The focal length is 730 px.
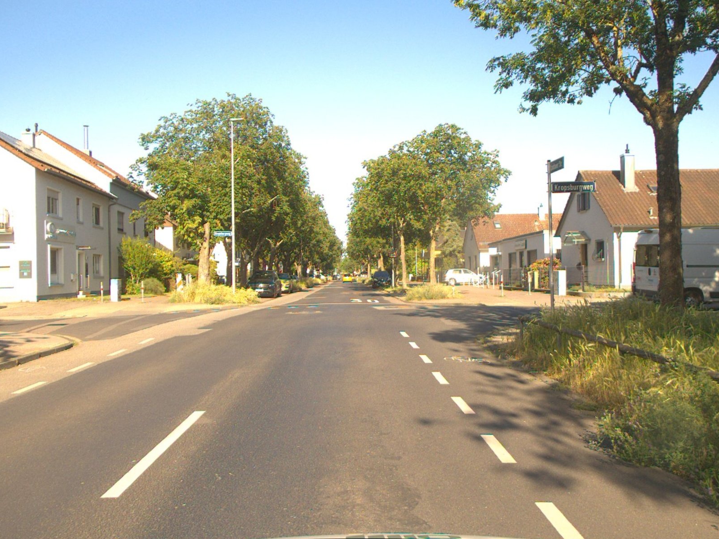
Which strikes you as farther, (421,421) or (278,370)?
(278,370)

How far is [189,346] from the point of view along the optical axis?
14.4 meters

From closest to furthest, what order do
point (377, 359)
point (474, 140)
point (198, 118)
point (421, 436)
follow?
point (421, 436)
point (377, 359)
point (474, 140)
point (198, 118)

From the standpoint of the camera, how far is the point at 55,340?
16.7m

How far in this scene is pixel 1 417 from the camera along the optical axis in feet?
26.7

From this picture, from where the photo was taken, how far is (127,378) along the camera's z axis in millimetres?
10344

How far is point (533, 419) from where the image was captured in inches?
289

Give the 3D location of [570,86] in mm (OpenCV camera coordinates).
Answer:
(3751, -3116, 12891)

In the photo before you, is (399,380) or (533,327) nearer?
(399,380)

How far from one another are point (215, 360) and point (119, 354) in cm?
271

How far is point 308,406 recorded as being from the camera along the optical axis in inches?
316

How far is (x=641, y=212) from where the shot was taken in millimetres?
34879

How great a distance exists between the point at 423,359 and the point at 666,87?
577 centimetres

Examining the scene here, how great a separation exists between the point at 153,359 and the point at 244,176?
26.2m

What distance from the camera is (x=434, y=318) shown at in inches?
775

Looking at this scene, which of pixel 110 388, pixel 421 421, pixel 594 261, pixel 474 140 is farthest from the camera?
pixel 594 261

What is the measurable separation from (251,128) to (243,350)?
107ft

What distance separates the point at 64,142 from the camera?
5038 cm

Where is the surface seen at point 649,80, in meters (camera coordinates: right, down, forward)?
(4.72, -2.94, 11.75)

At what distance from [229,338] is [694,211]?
27.5 m

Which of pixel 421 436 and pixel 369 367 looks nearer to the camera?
pixel 421 436

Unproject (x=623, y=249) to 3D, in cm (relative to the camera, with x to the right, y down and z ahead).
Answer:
(1243, -91, 3402)

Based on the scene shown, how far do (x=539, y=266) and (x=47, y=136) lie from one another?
31.8 meters
